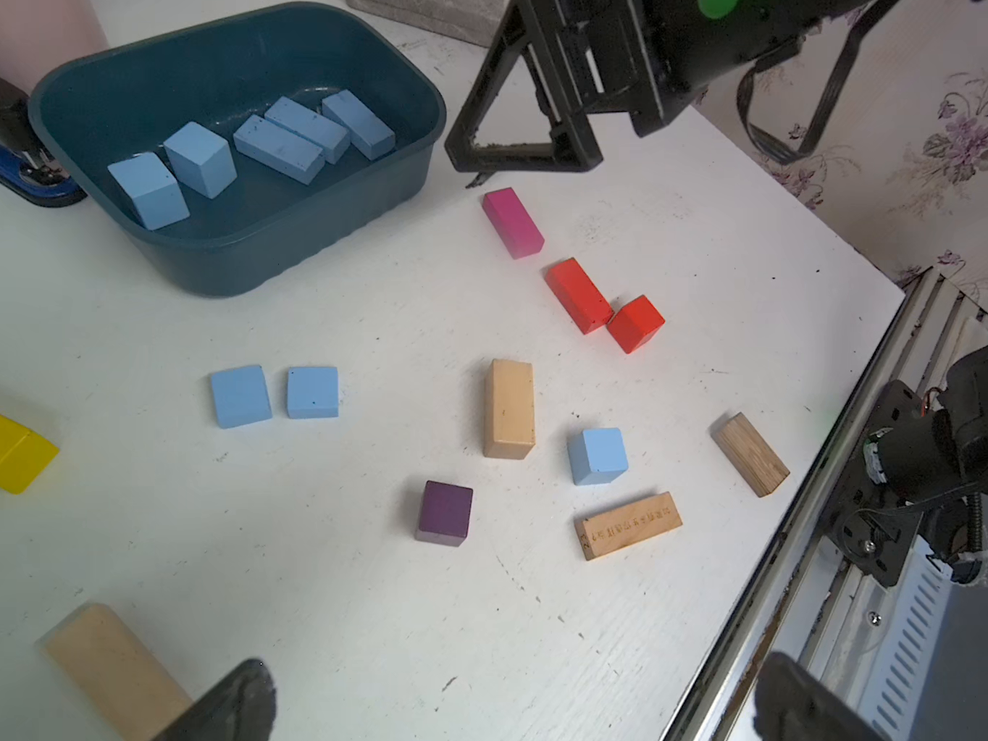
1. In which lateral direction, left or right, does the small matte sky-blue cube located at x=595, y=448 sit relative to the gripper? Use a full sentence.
To grasp the small matte sky-blue cube located at x=595, y=448, the jaws have to slide right.
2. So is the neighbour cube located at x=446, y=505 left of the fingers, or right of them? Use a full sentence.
Compared with the jaws, the neighbour cube located at x=446, y=505 is off to the left.
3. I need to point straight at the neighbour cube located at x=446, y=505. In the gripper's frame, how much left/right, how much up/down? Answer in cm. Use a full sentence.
Aligning the claw with the neighbour cube located at x=446, y=505 in the gripper frame takes 4.3 centimeters left and 9.6 centimeters down.
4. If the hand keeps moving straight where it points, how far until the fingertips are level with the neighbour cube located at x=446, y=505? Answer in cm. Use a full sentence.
Moving straight along its axis, the tool tip reaches the level of the neighbour cube located at x=446, y=505 after 17.4 centimeters.
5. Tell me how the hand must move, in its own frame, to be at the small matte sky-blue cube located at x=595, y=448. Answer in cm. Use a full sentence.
In the end effector's own frame, reaching the small matte sky-blue cube located at x=595, y=448 takes a move of 5.4 centimeters right, 9.0 centimeters down and 22.5 centimeters forward.
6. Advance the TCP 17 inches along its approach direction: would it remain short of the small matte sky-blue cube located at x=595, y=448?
nope
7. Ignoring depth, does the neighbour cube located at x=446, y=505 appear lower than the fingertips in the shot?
Nope.
